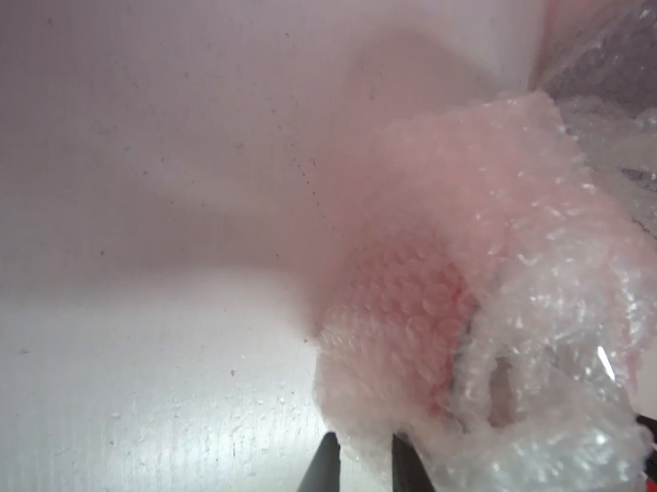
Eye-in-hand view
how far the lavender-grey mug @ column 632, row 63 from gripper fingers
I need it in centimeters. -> 21
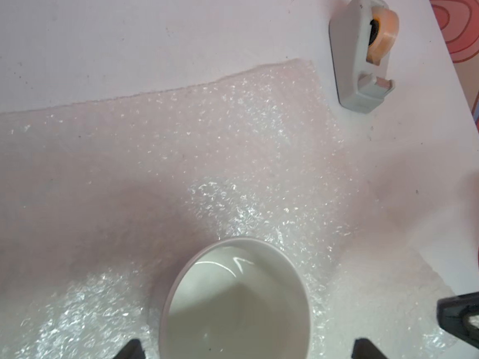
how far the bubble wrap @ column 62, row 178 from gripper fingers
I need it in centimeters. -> 17
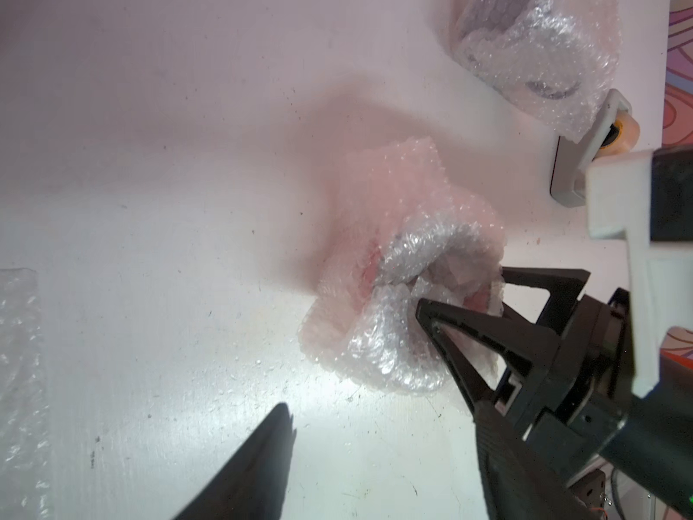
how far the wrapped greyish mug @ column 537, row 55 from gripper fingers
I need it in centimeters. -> 26
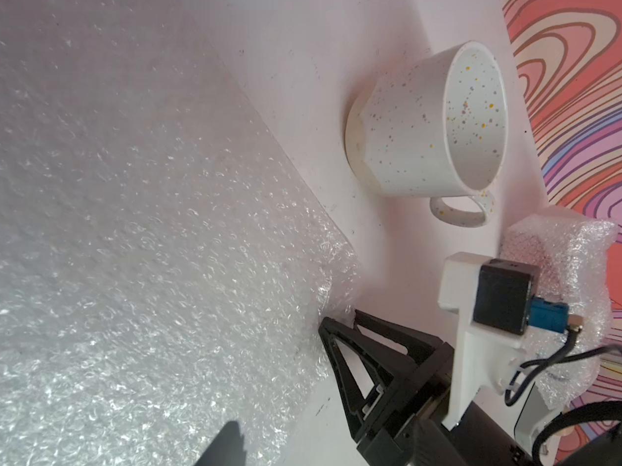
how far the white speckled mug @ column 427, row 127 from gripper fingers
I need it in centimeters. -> 17
